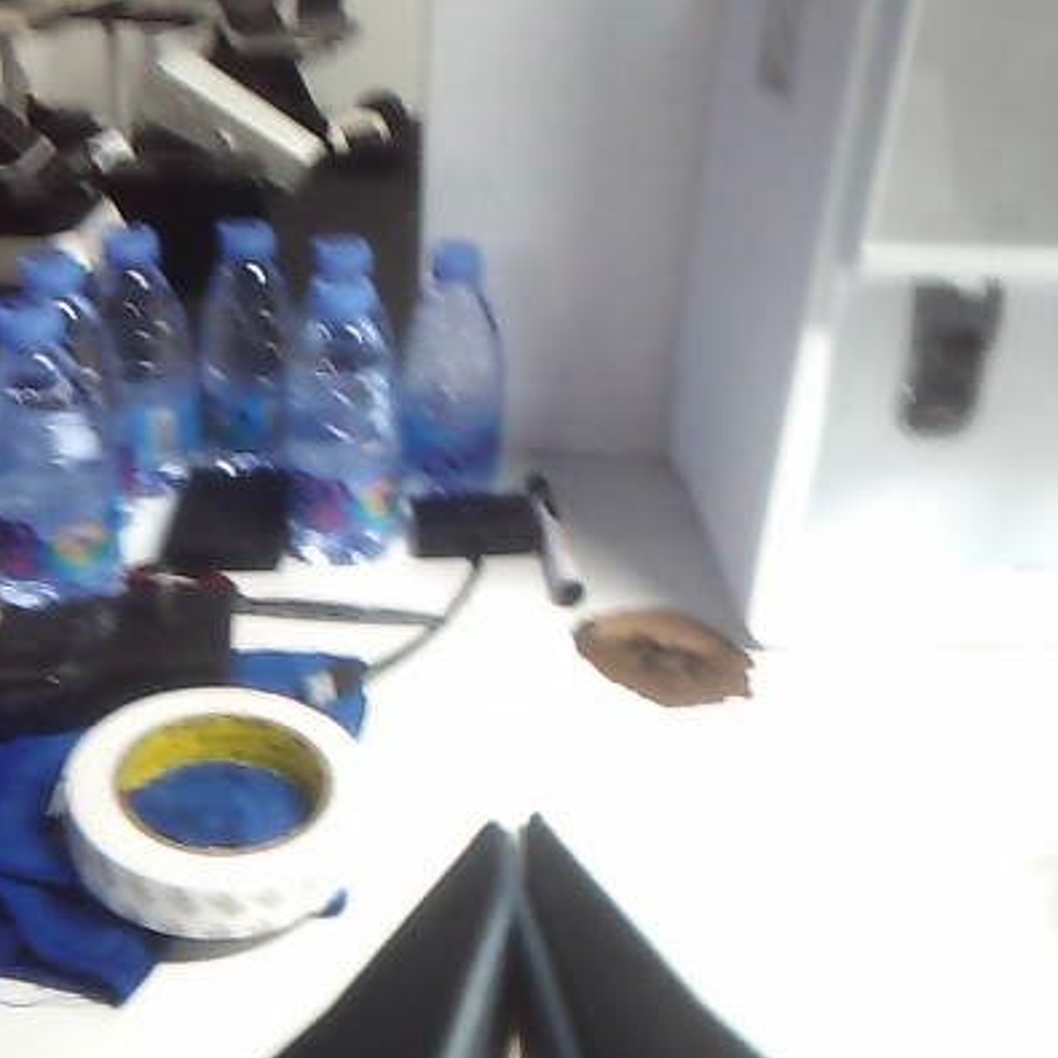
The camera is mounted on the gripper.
> Which half of the photo would you search to find the tape roll, left or right?
A: left
B: right
A
> If the photo were rotated 90 degrees clockwise, which would be further right: the bottle located at 44,462 or the tape roll?
A: the bottle
B: the tape roll
A
> Does the bottle located at 44,462 appear somewhere other than right of the photo's centre?
A: no
B: yes
B
